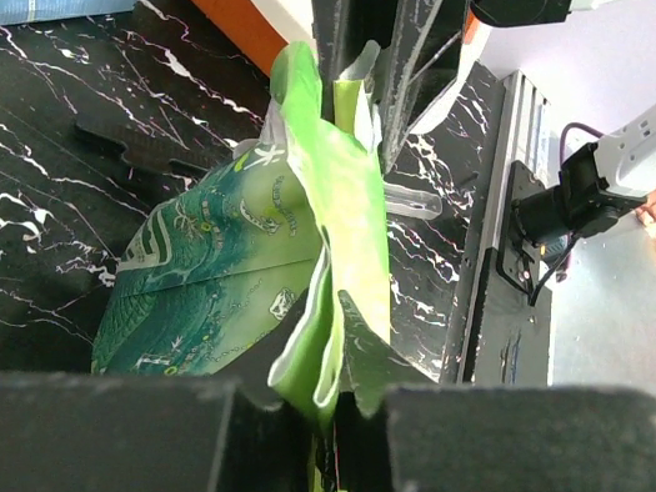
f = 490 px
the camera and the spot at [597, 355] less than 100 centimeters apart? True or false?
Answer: true
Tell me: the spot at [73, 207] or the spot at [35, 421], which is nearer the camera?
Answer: The spot at [35, 421] sits closer.
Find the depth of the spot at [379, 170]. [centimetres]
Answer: It's 18.4 centimeters away.
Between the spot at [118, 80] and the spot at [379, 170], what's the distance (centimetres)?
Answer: Somewhere around 28.3 centimeters.
